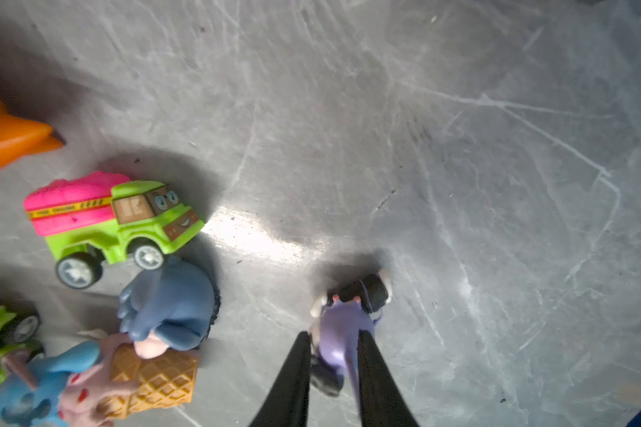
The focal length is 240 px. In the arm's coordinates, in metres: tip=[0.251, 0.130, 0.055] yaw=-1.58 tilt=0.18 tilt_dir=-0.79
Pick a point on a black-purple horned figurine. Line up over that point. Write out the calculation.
Black-purple horned figurine: pixel (342, 321)
Going straight down, the gripper lands at: (330, 305)
Error right in the picture ≈ 0.005 m
Error up in the picture ≈ -0.005 m
Picture right, in the arm's axes = (cos(yaw), sin(yaw)) = (cos(-1.58), sin(-1.58)) = (-0.009, -1.000)
Picture up, in the arm's axes = (-sin(yaw), cos(yaw)) = (1.000, -0.009)
Move = error right · picture right + error up · picture up = 0.005 · (-0.009, -1.000) + (-0.005) · (1.000, -0.009) = (-0.005, -0.005) m
New position = tip + move = (0.251, 0.130) + (-0.005, -0.005) = (0.246, 0.125) m
Length of the move = √((-0.005)² + (-0.005)²) = 0.007 m
Lined up already (within 0.02 m)? 0.007 < 0.02, so yes
